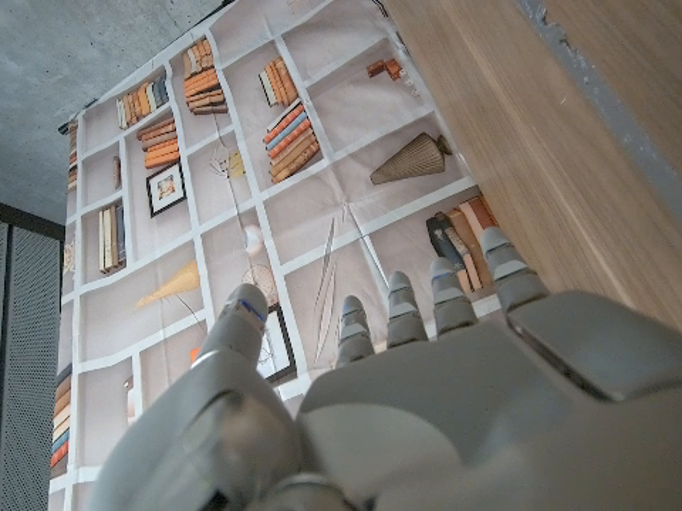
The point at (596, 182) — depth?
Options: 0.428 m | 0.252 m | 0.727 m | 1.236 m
0.252 m
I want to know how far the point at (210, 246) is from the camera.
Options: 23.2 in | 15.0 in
23.2 in
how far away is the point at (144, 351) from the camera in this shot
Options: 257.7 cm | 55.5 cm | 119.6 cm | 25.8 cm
55.5 cm
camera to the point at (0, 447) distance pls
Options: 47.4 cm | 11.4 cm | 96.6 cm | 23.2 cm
96.6 cm
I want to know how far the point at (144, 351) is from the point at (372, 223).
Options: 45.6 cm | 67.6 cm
45.6 cm
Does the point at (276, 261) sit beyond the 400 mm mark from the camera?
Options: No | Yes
Yes
